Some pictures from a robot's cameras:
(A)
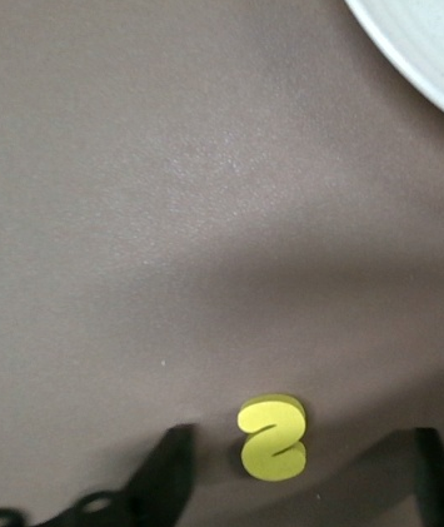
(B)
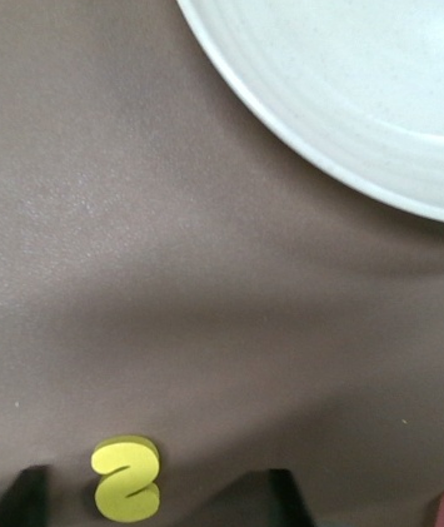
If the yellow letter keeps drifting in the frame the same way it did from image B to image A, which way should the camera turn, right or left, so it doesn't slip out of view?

right

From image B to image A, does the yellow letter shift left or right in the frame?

right

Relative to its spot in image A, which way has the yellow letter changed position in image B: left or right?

left

